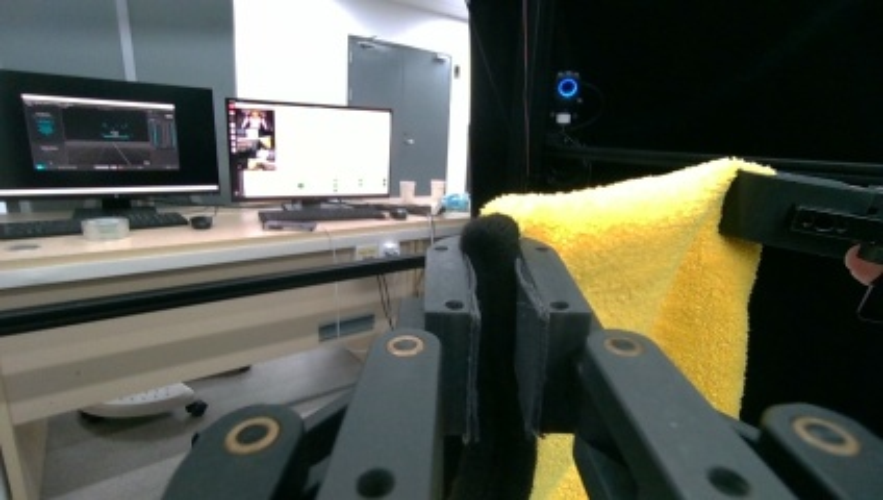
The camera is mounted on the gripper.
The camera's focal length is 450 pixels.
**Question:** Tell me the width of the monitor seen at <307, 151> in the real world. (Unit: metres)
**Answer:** Approximately 0.353 m.

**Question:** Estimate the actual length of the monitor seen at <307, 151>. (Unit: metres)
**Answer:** around 0.607 m

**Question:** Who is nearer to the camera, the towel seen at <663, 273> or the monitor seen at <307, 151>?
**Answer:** The towel is closer to the camera.

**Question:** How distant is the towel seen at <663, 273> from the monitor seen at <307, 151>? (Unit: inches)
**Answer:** 65.9 in

